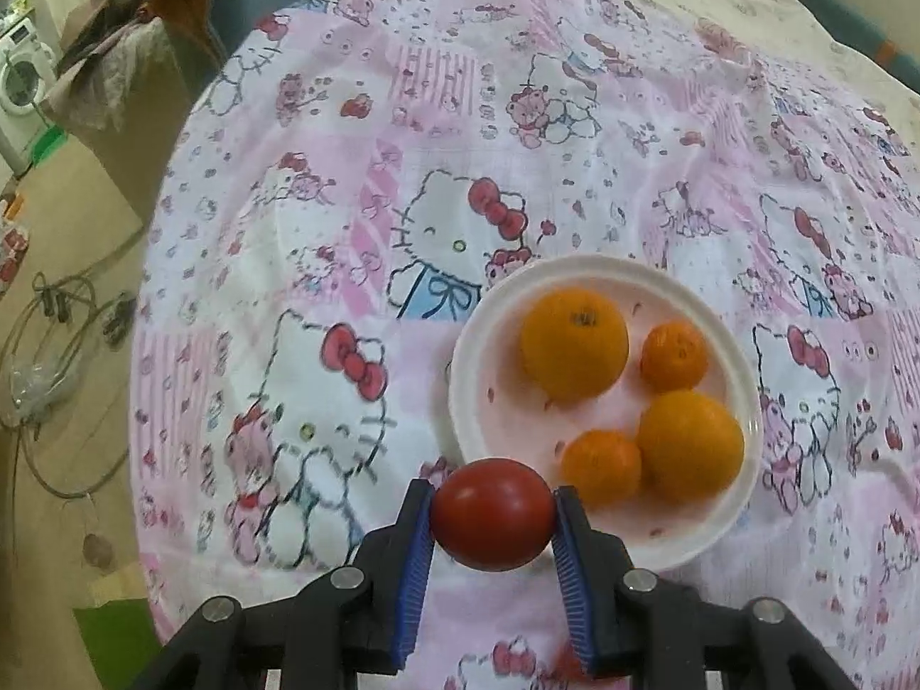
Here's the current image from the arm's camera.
> A laser rangefinder at the camera fires one pulse that strikes both the red tomato at (494, 512) and the mandarin at (692, 441). Does the reflection off the red tomato at (494, 512) come back later?
A. yes B. no
B
> From the viewpoint of someone looking back toward the camera, is the mandarin at (692, 441) left of the red tomato at (494, 512)?
A. yes B. no
A
> Suppose the mandarin at (692, 441) leans over sideways onto the red tomato at (494, 512). Which side of the mandarin at (692, 441) should be propped, right or left, camera's view?
A. right B. left
B
> If someone claimed the mandarin at (692, 441) is smaller than the red tomato at (494, 512), would they be in error?
A. no B. yes
B
